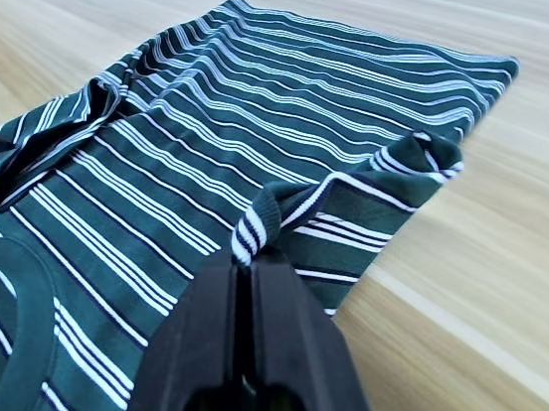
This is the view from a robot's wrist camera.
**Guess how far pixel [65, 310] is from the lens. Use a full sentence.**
Pixel [65, 310] appears at a camera distance of 137 millimetres.

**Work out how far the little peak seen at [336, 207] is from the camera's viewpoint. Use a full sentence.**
The distance from the camera to the little peak seen at [336, 207] is 110 millimetres.

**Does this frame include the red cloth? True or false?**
false

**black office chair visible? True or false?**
false

